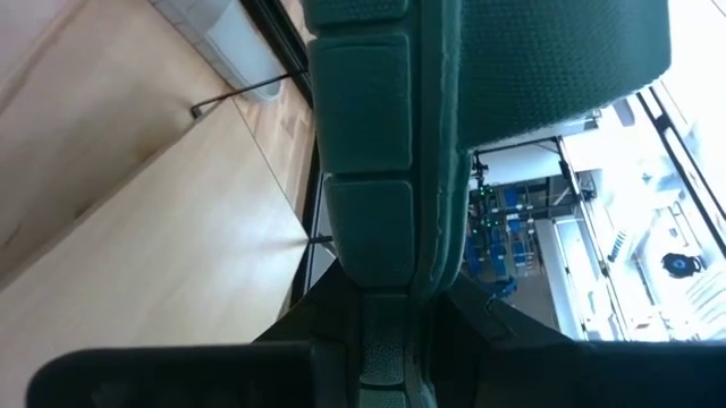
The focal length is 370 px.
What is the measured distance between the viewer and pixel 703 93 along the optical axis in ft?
8.600

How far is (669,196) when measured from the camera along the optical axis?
360.4cm

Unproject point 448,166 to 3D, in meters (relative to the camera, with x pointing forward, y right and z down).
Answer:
(0.070, 0.016, -0.007)

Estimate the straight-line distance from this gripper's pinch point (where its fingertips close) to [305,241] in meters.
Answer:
0.371

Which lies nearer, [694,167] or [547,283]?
[694,167]

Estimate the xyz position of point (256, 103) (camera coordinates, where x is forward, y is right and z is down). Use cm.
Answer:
(48.7, -13.7, -12.8)

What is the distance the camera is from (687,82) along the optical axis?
109.97 inches

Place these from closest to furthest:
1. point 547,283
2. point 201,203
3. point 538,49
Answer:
point 538,49
point 201,203
point 547,283

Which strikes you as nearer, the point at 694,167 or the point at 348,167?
the point at 348,167

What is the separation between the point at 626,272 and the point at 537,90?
4.706m

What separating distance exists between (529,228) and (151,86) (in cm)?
422.1

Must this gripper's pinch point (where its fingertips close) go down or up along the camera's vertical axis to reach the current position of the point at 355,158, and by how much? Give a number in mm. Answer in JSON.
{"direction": "up", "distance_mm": 27}

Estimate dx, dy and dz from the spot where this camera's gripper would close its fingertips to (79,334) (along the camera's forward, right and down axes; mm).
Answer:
(95, -167, 56)

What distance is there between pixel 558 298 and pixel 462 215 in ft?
14.792

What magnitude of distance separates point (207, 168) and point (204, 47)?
0.157 metres

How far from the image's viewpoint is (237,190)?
0.357 metres

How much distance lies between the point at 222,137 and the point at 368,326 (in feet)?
1.013

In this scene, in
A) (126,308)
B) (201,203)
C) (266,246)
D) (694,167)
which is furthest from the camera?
(694,167)

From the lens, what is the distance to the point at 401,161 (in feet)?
0.227

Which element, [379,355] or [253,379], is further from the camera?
[379,355]

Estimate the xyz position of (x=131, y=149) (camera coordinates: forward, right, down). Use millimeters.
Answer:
(304, -190, -43)

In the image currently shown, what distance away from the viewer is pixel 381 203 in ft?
0.237

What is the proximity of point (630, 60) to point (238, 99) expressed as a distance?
445 mm

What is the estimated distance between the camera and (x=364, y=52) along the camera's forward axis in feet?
0.209

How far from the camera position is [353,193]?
0.072m

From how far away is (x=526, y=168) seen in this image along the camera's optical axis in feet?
12.819

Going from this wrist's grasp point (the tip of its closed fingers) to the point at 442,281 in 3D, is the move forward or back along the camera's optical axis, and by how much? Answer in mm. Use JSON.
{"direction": "back", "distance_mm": 29}
